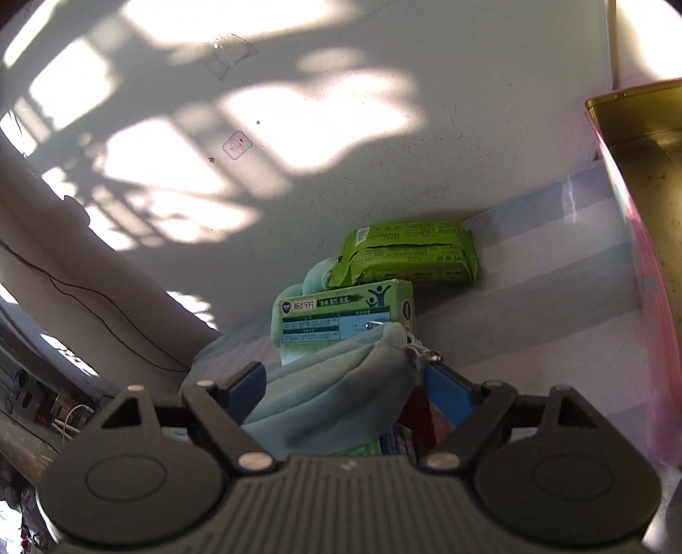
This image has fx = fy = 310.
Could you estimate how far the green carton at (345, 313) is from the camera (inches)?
9.5
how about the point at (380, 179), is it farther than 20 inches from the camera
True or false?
False.
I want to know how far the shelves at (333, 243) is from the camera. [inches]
Can't see any shelves.
